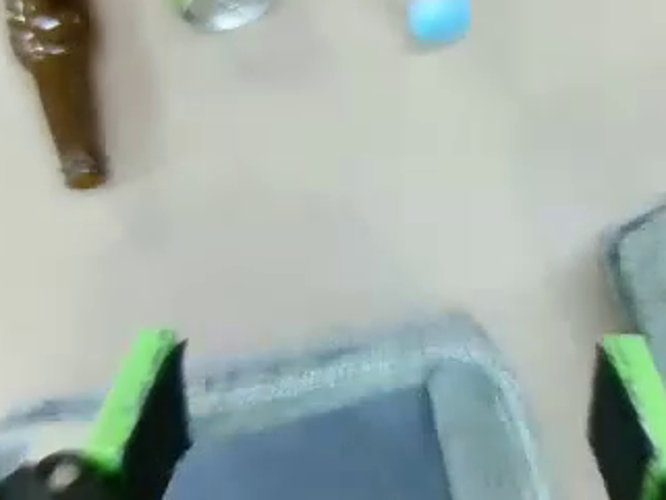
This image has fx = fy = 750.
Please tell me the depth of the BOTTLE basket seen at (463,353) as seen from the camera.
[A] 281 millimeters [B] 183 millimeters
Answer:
A
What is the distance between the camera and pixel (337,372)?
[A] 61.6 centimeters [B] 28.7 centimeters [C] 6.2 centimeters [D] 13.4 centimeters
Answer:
B
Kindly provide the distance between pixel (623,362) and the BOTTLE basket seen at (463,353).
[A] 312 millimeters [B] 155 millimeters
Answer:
B
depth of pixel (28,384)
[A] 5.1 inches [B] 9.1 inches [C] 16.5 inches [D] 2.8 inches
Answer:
C
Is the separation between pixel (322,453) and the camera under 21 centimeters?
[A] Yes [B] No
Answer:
B
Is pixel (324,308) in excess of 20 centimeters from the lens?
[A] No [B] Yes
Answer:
B
